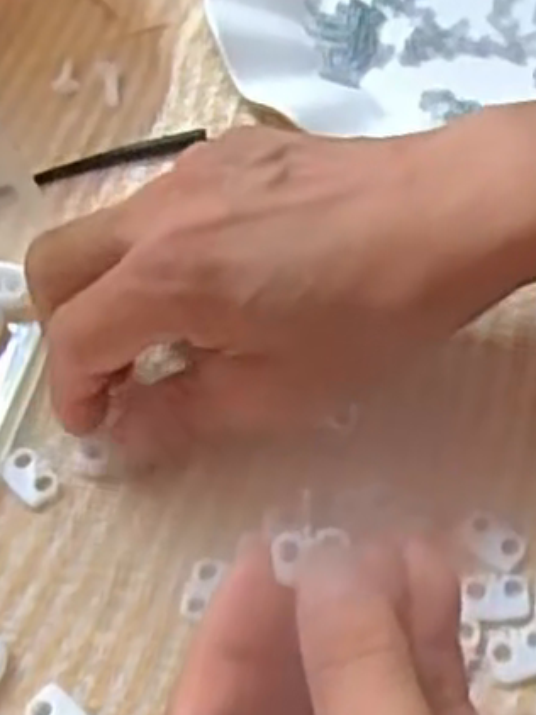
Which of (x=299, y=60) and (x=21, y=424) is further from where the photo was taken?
(x=299, y=60)

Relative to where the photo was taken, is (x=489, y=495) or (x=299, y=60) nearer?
(x=489, y=495)

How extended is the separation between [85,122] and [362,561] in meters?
0.220

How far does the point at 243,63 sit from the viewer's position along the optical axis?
0.415 metres

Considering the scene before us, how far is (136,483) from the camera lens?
352 millimetres

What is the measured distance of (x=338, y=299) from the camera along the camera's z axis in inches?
11.71

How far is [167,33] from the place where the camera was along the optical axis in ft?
1.453

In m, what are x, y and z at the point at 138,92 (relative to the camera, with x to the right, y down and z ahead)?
(-0.048, -0.099, 0.433)

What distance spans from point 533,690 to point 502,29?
0.815ft

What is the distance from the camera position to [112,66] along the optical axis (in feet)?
1.431

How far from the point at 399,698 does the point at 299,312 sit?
9.9 cm

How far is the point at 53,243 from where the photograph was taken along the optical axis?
0.337 meters

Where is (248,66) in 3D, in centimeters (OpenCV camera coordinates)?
(-0.7, -10.4, 41.5)

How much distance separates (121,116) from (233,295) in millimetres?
158

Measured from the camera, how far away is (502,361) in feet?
1.229

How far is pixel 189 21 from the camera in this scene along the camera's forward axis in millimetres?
450

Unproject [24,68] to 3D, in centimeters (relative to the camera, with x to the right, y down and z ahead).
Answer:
(-9.1, -10.9, 43.6)

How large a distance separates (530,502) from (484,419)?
3.0cm

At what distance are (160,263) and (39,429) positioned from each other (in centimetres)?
9.4

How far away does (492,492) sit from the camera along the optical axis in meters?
0.354
